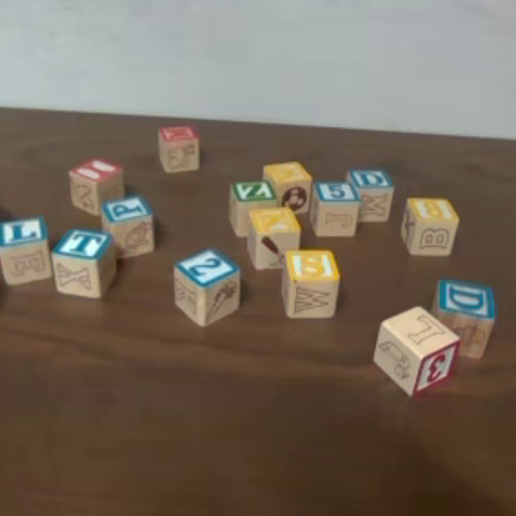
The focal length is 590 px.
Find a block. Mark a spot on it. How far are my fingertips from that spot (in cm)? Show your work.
Where the fingertips would meet: at (240, 435), depth ≈ 9.5 cm
Block: at (415, 357), depth ≈ 29.4 cm
Ahead = object depth − fingertip depth = 29.4 − 9.5 = 19.9 cm
Right of the fingertips ≈ 8.7 cm
Down from the fingertips ≈ 3.4 cm
Distance = √(ahead² + right² + down²) = √(19.9² + 8.7² + 3.4²) = 22.0 cm
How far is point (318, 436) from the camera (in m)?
0.285
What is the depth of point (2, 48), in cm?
59.2
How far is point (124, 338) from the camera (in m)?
0.339
